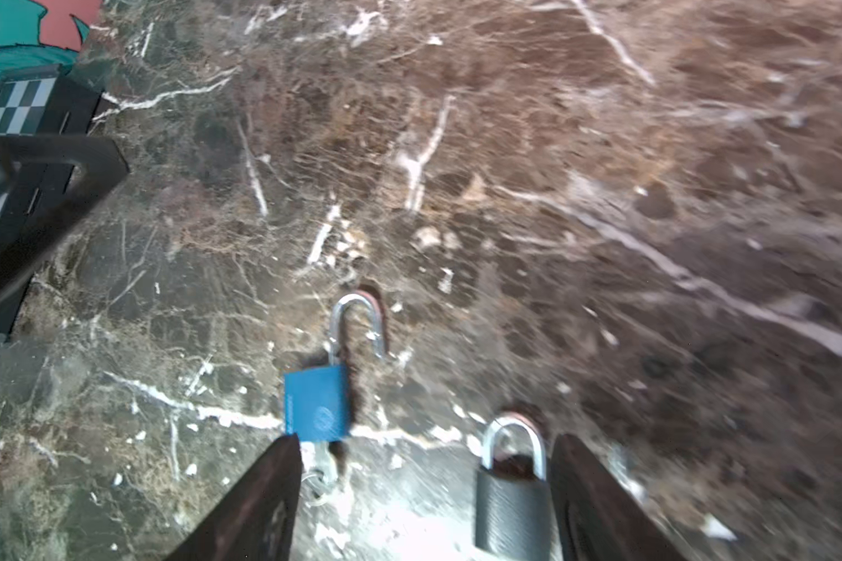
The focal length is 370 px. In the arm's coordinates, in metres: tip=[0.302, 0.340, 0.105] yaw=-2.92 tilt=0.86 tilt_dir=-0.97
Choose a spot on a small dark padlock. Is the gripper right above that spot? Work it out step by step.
Small dark padlock: pixel (512, 500)
Where the gripper would land: (493, 416)
Gap right in the picture ≈ 0.009 m
Gap up in the picture ≈ -0.029 m
Picture right, in the arm's axes = (cos(yaw), sin(yaw)) = (cos(-2.92), sin(-2.92)) = (-0.976, -0.220)
Picture up, in the arm's axes = (-sin(yaw), cos(yaw)) = (0.220, -0.976)
Move = gap right · picture right + gap up · picture up = 0.009 · (-0.976, -0.220) + (-0.029) · (0.220, -0.976) = (-0.015, 0.026) m
Target = tip + move = (0.302, 0.340) + (-0.015, 0.026) = (0.287, 0.366) m
Distance to move = √((-0.015)² + 0.026²) = 0.030 m
Lined up (within 0.02 m)? 0.030 ≥ 0.02, so no
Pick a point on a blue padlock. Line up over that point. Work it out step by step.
Blue padlock: pixel (317, 396)
Where the gripper would land: (493, 416)
Gap right in the picture ≈ -0.089 m
Gap up in the picture ≈ 0.007 m
Picture right, in the arm's axes = (cos(yaw), sin(yaw)) = (cos(-2.92), sin(-2.92)) = (-0.976, -0.220)
Picture up, in the arm's axes = (-sin(yaw), cos(yaw)) = (0.220, -0.976)
Move = gap right · picture right + gap up · picture up = -0.089 · (-0.976, -0.220) + 0.007 · (0.220, -0.976) = (0.088, 0.013) m
Target = tip + move = (0.302, 0.340) + (0.088, 0.013) = (0.390, 0.353) m
Distance to move = √(0.088² + 0.013²) = 0.089 m
Lined up already (within 0.02 m)? 0.089 ≥ 0.02, so no
